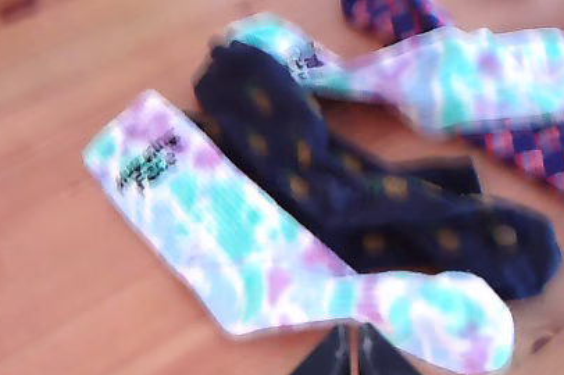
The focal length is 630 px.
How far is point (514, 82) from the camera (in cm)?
45.3
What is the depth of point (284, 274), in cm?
37.4
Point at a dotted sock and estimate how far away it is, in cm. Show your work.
Position in the image: (367, 193)
Edge pixels: (196, 97), (544, 288)
Apparent span = √((544 − 196)² + (288 − 97)²) = 397 px
Physical span ≈ 25.8 cm
Distance = focal length × physical span / apparent span = 630 × 25.8 / 397 = 40.9 cm
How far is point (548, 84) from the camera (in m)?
0.459
